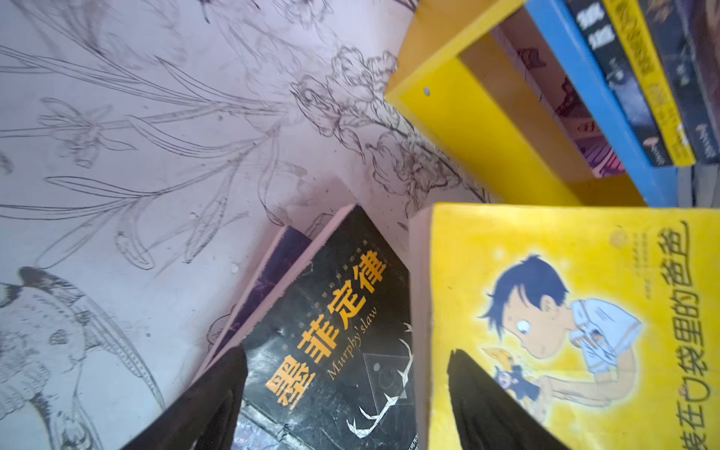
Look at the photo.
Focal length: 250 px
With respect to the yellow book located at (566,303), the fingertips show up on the left side of the frame.
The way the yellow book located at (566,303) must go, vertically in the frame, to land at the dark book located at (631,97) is up.
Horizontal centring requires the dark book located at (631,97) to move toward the left.
